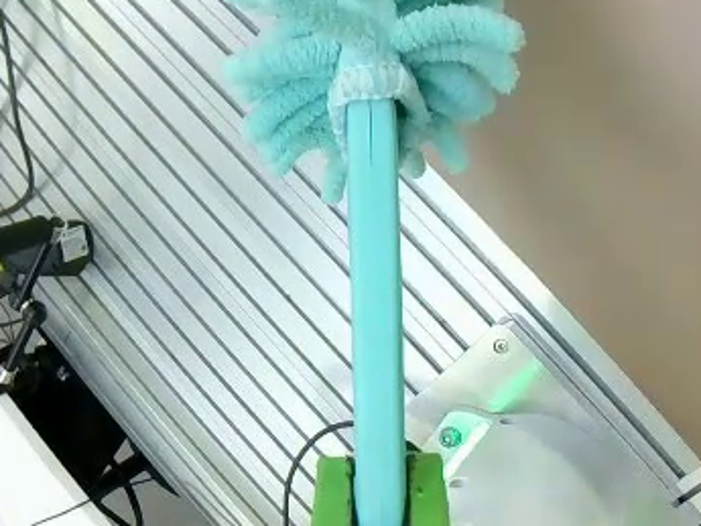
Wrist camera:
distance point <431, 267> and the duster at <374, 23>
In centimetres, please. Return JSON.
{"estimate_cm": 41.7}
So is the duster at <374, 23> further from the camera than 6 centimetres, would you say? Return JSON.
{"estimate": true}
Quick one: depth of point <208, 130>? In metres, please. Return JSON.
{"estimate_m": 0.602}
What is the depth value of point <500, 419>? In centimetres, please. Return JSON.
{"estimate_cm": 52.0}
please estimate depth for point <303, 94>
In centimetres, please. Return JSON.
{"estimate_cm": 14.2}
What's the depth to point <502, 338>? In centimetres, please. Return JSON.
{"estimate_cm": 52.2}
